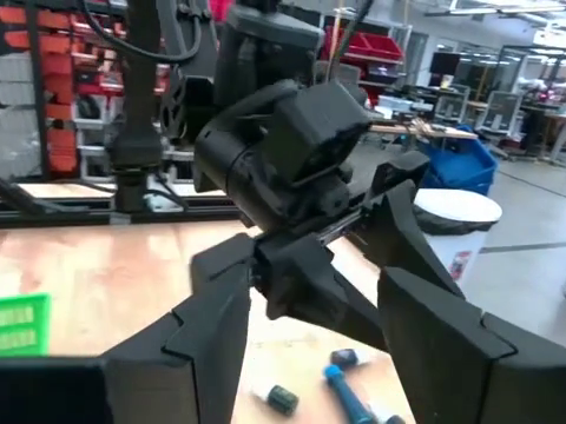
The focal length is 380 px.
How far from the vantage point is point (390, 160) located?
0.252 meters

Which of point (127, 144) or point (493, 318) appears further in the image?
point (127, 144)

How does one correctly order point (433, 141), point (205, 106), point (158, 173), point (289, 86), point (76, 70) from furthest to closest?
point (433, 141) > point (76, 70) > point (158, 173) > point (205, 106) > point (289, 86)

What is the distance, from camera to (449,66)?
537.3 centimetres

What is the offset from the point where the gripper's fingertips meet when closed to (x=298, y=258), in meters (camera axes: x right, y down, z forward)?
(0.000, 0.005, 0.088)

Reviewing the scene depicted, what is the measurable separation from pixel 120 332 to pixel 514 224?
3.766m

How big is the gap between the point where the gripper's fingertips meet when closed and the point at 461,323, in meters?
0.046

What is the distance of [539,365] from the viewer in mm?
56

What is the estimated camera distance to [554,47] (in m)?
5.228

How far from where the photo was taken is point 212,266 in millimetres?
180

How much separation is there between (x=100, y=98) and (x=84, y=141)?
0.260 meters

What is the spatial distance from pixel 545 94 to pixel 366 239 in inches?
262.03

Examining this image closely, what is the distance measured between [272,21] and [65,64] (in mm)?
2481

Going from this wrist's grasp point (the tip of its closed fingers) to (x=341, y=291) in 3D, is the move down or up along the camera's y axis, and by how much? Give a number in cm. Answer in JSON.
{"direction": "down", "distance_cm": 2.2}

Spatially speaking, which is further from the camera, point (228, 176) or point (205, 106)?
point (205, 106)

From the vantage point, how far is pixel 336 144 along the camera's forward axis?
0.667 ft

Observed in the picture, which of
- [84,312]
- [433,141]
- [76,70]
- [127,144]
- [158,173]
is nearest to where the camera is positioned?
[84,312]

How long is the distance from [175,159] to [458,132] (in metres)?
2.124

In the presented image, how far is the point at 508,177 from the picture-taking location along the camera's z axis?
5.014 m

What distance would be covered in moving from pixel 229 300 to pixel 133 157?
1.806ft

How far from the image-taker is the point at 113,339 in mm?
389

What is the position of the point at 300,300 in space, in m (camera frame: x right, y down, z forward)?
(0.009, 0.049, 0.209)

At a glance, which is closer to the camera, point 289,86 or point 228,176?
point 289,86

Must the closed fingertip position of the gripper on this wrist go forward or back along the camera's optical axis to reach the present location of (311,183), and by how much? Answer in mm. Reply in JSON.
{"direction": "forward", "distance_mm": 114}

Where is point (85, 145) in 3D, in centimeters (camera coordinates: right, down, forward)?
(-110.4, -37.1, 209.7)

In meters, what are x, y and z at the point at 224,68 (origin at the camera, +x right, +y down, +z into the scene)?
(-0.038, -0.093, 0.246)

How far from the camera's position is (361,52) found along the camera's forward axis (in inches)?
194.19
